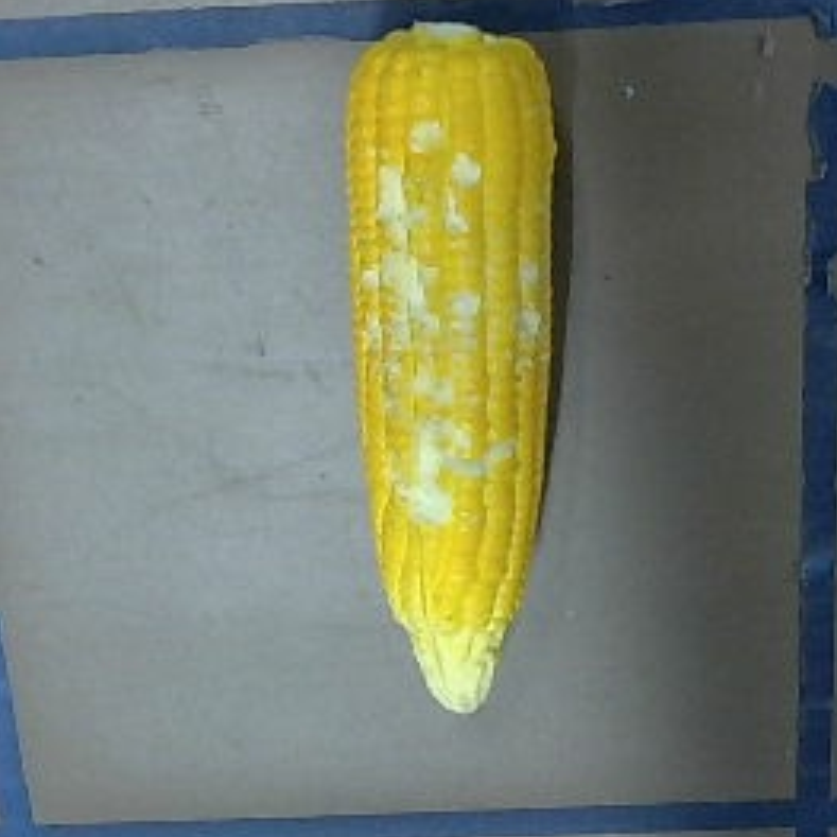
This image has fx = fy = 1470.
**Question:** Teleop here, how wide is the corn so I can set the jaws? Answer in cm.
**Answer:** 4.9 centimetres

